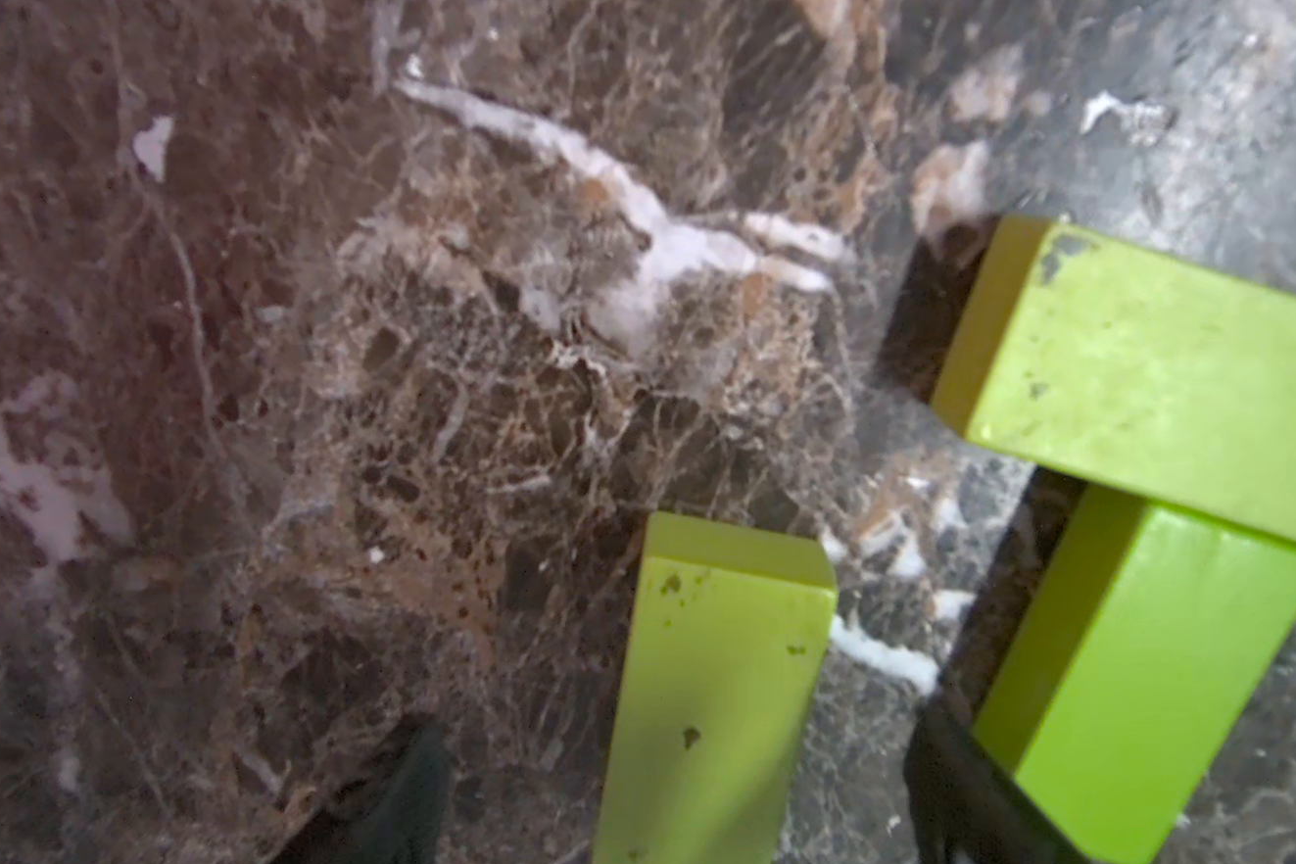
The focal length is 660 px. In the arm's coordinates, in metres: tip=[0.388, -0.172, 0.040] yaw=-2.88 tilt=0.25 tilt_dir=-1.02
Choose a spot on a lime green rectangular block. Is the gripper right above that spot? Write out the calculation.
Lime green rectangular block: at (713, 709)
Where the gripper would land: (679, 703)
Error right in the image ≈ 0.005 m
Error up in the image ≈ -0.001 m
Image right, in the arm's axes = (cos(yaw), sin(yaw)) = (cos(-2.88), sin(-2.88)) = (-0.966, -0.259)
Image up, in the arm's axes = (-sin(yaw), cos(yaw)) = (0.259, -0.966)
Move = error right · image right + error up · image up = 0.005 · (-0.966, -0.259) + (-0.001) · (0.259, -0.966) = (-0.005, 0.000) m
Target = tip + move = (0.388, -0.172) + (-0.005, 0.000) = (0.383, -0.172) m
Distance to move = √((-0.005)² + 0.000²) = 0.005 m
Lined up (within 0.02 m)? 0.005 < 0.02, so yes
